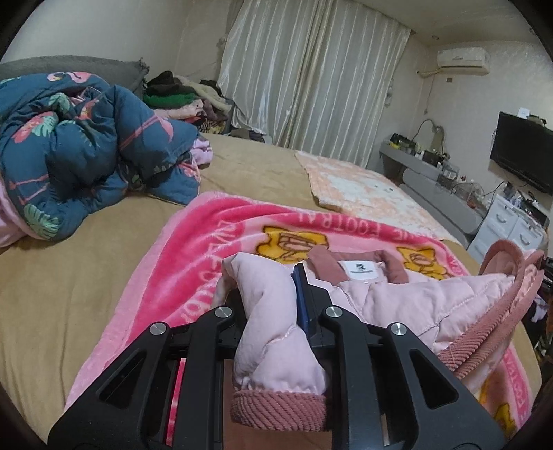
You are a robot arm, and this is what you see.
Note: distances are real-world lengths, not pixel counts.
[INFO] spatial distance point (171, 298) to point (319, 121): 260.0 centimeters
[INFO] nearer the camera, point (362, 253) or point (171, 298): Point (171, 298)
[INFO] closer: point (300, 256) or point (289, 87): Point (300, 256)
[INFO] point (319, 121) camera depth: 240.0 centimeters
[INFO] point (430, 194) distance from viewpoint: 164.6 centimeters
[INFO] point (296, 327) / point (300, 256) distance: 38.8 centimeters
